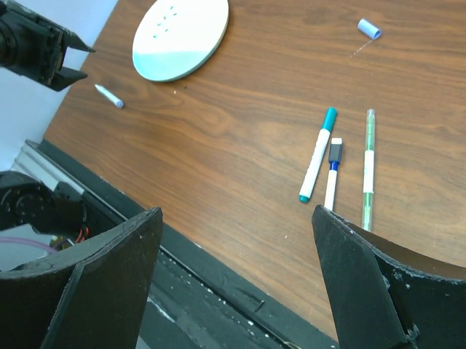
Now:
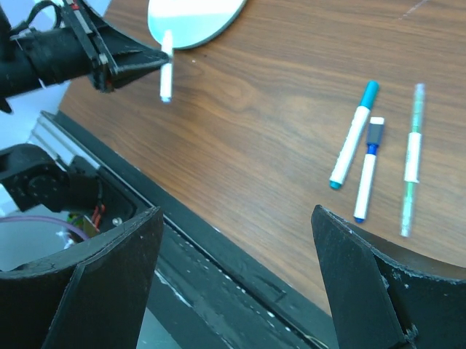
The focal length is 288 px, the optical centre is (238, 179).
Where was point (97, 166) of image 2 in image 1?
[81, 191]
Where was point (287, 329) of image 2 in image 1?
[267, 335]
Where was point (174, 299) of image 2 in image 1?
[158, 316]
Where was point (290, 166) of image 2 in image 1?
[264, 184]
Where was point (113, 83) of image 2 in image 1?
moved
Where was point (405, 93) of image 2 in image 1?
[359, 117]
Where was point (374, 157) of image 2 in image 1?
[336, 173]
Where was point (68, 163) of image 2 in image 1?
[53, 189]
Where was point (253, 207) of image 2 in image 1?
[231, 223]
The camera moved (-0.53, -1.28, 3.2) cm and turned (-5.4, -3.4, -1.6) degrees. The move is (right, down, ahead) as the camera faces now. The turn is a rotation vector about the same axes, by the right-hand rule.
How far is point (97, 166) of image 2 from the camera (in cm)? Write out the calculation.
In image 1: (81, 191)
Lens distortion: small
With the camera's turn undone = (81, 191) rotated by (5.4, 3.4, 1.6) degrees = (102, 160)
Shift in y = 160 - 166 = -6 px, too small to triangulate
Depth by eye ~ 51.1 cm
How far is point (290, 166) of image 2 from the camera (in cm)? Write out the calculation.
In image 1: (264, 184)
Lens distortion: small
With the camera's turn undone = (264, 184) rotated by (5.4, 3.4, 1.6) degrees = (282, 158)
Shift in x = 282 - 290 = -8 px, too small to triangulate
Depth by eye ~ 34.0 cm
